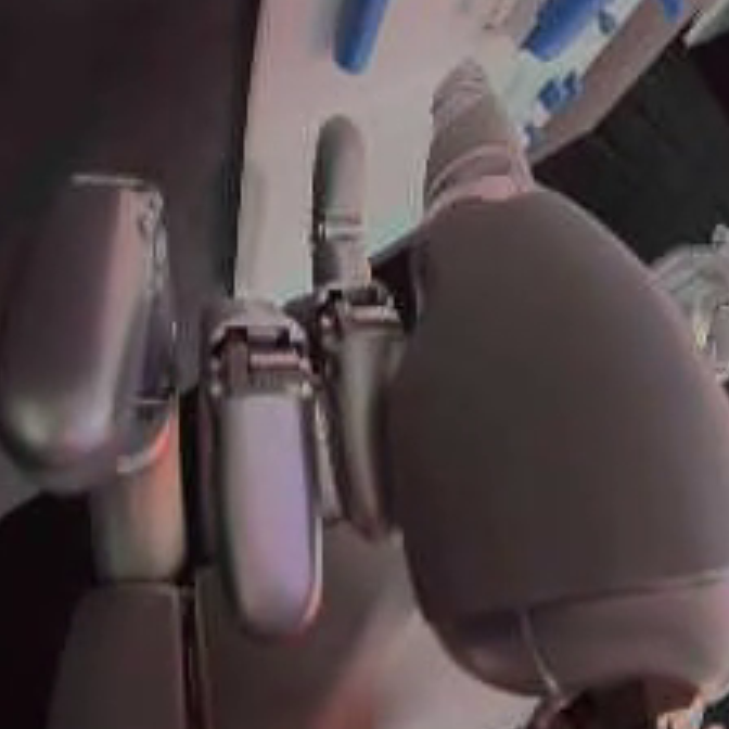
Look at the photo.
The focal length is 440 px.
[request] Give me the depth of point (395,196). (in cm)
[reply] 32.9 cm
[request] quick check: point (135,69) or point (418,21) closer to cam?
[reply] point (135,69)
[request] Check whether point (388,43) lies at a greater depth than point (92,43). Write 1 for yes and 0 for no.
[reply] 1
